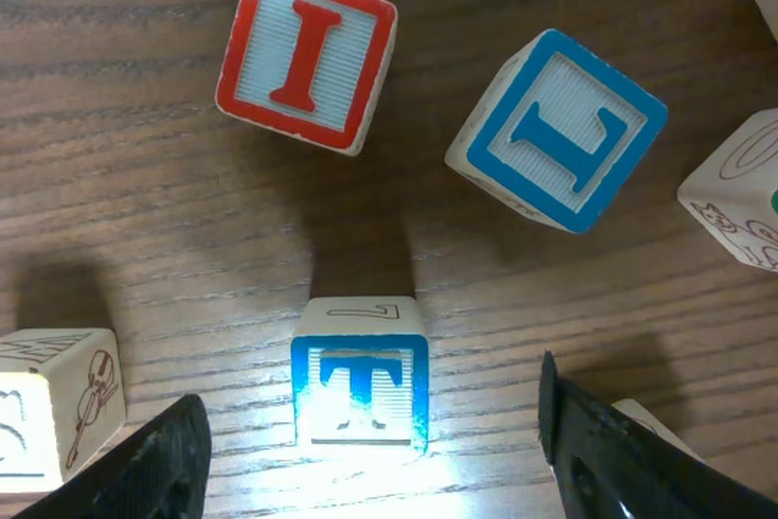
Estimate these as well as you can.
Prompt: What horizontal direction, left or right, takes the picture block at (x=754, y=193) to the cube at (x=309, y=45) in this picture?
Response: Left.

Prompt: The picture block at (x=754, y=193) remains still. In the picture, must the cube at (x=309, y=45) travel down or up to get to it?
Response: Down.

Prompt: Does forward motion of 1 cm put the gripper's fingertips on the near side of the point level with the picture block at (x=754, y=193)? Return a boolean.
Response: True

